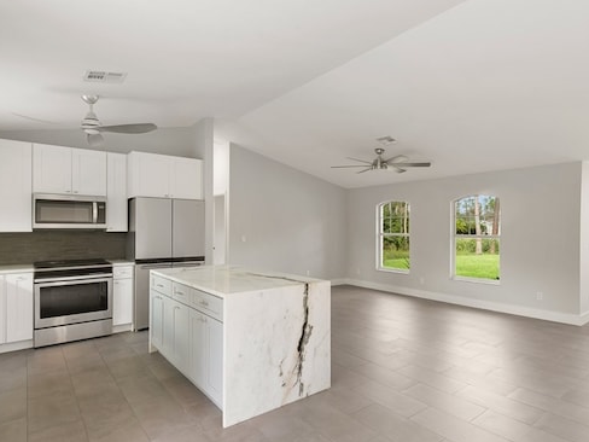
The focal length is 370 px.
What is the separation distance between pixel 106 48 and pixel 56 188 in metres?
2.67

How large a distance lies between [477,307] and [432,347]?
2.62 m

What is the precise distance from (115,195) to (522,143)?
568 centimetres

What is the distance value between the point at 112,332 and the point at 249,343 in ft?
9.85

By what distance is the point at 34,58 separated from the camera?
285cm

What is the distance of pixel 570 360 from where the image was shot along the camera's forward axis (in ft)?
12.1

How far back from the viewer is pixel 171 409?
9.39 feet

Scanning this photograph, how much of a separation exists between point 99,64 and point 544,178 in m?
6.07

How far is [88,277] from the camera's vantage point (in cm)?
465

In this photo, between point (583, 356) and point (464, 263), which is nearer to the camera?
point (583, 356)

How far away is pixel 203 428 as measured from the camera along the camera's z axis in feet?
8.48

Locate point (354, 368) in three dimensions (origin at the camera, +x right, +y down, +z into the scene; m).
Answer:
(0.60, 1.47, 3.58)

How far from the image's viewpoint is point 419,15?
272 cm

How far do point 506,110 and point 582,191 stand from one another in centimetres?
224

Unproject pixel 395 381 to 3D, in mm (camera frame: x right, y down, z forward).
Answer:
(930, 1469, 3268)

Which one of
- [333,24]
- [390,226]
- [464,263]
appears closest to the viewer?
[333,24]

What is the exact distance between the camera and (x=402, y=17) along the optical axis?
108 inches

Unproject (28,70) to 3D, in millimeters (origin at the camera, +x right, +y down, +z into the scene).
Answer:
(-2080, -1178, 3068)

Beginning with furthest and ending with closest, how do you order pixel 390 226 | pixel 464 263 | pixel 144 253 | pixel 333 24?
pixel 390 226 > pixel 464 263 > pixel 144 253 > pixel 333 24

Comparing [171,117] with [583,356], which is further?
[171,117]

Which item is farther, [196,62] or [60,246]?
[60,246]

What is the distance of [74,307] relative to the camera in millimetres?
4576

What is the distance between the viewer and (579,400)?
9.17ft
